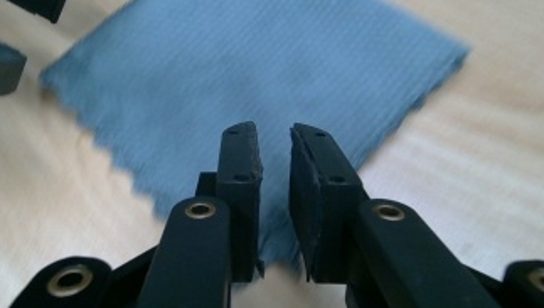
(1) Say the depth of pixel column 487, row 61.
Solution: It's roughly 15.2 cm from the lens.
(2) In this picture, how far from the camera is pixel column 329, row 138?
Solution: Depth: 9.2 cm.
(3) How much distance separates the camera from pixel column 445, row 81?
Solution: About 14.8 cm from the camera.
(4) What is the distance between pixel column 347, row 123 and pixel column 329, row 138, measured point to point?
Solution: About 5.0 cm, straight-line.
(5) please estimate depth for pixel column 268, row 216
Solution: Depth: 10.8 cm.
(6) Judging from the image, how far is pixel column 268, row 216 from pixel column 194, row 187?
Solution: That's roughly 3.1 cm.
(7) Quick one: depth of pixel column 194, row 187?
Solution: Roughly 12.4 cm from the viewpoint.
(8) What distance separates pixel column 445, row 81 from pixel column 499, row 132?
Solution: 2.7 cm
